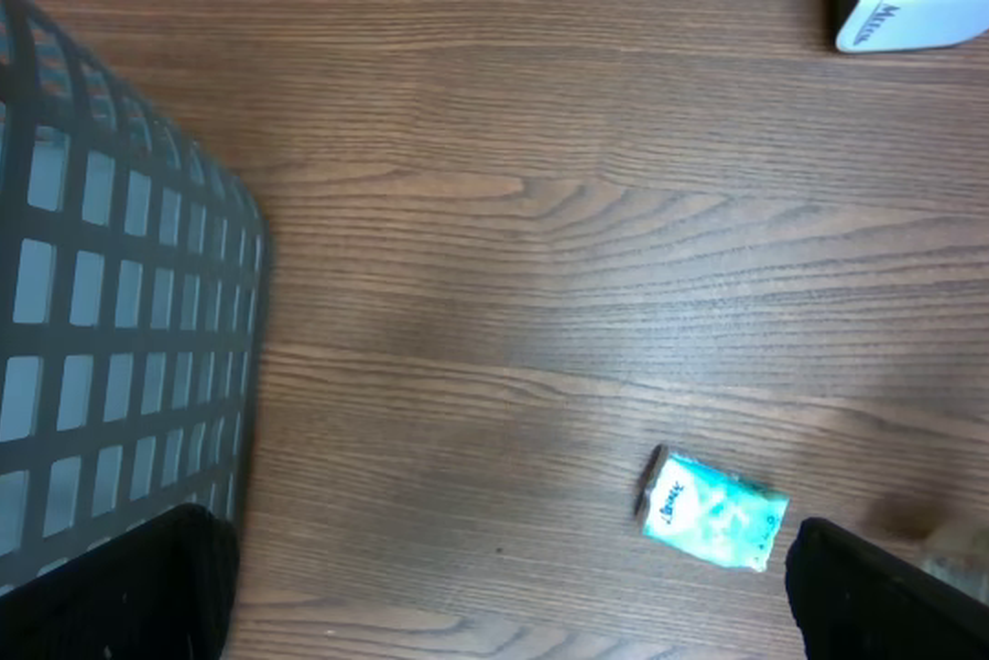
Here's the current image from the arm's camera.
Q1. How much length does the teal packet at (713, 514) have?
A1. ~8 cm.

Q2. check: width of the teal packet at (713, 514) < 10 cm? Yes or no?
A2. Yes.

